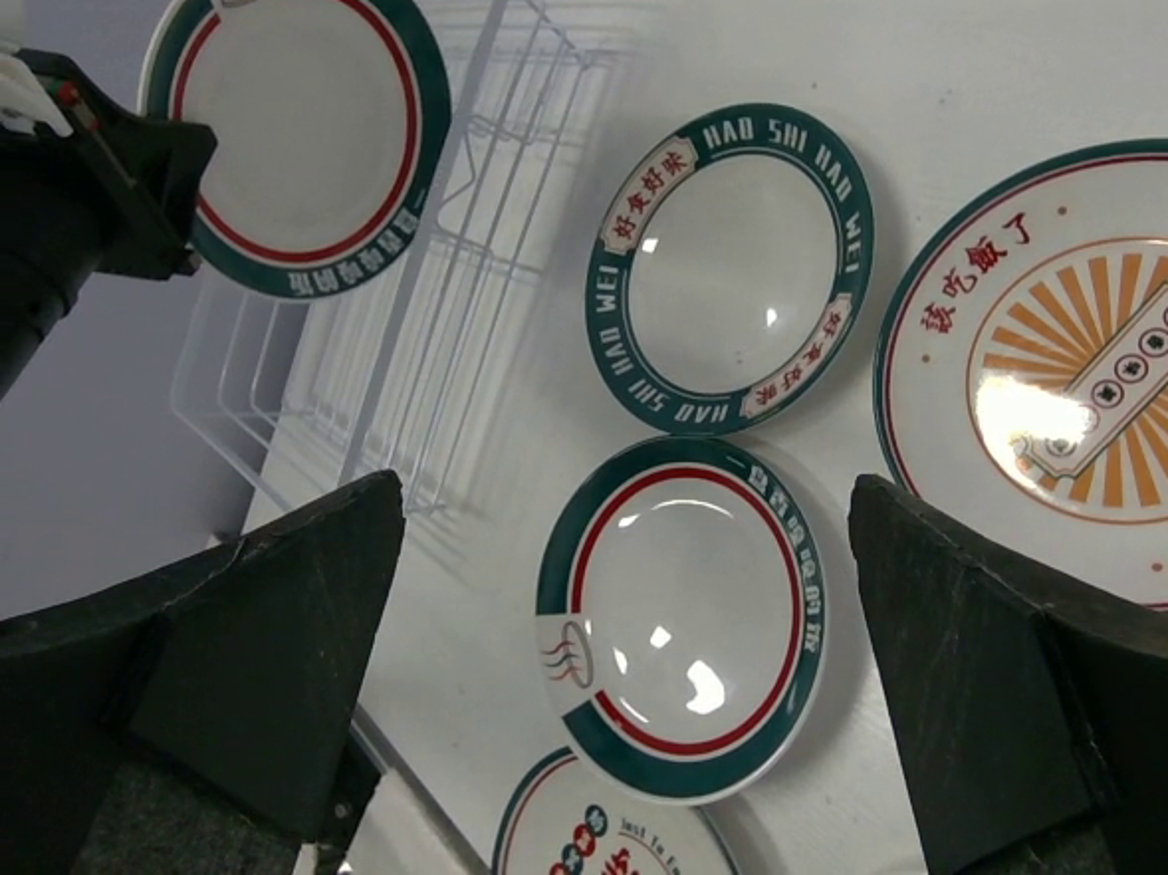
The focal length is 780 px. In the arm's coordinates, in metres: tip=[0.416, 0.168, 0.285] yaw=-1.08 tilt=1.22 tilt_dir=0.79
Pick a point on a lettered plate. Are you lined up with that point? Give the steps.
Lettered plate: pixel (681, 586)
Where the gripper would land if lowered straight down: (1012, 543)
Gap right in the image ≈ -0.184 m
Gap up in the image ≈ -0.020 m
Image right, in the arm's axes = (cos(yaw), sin(yaw)) = (cos(-1.08), sin(-1.08)) = (0.471, -0.882)
Image up, in the arm's axes = (-sin(yaw), cos(yaw)) = (0.882, 0.471)
Move = gap right * image right + gap up * image up = -0.184 * (0.471, -0.882) + (-0.020) * (0.882, 0.471) = (-0.104, 0.153) m
Goal = tip + move = (0.416, 0.168) + (-0.104, 0.153) = (0.312, 0.321) m
Length of the move = sqrt((-0.104)^2 + 0.153^2) = 0.185 m
Lined up (within 0.02 m)? 0.185 >= 0.02, so no
